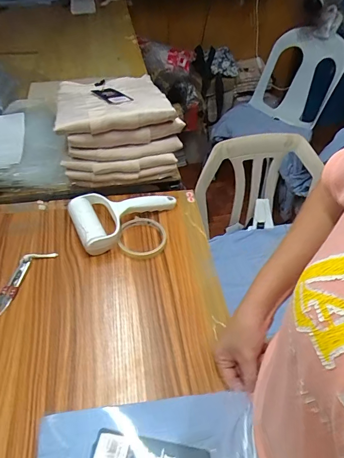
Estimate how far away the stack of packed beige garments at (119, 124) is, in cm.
70.1
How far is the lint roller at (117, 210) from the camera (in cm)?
62.2
